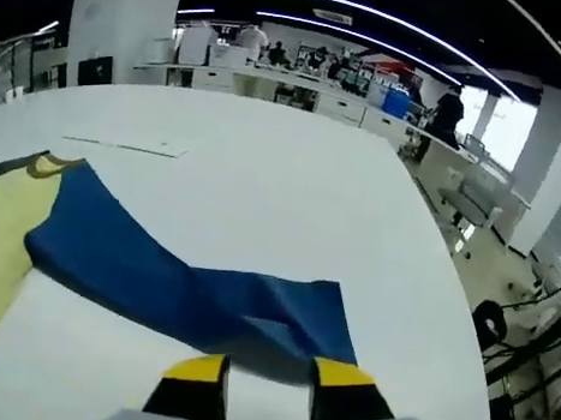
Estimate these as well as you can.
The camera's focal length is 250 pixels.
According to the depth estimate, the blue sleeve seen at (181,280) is 7.1 in from the camera.
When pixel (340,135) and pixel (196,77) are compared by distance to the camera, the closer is pixel (340,135).
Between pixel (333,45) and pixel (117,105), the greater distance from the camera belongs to pixel (333,45).
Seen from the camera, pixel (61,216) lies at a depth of 7.8 in.
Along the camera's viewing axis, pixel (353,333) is 7.2 in out.
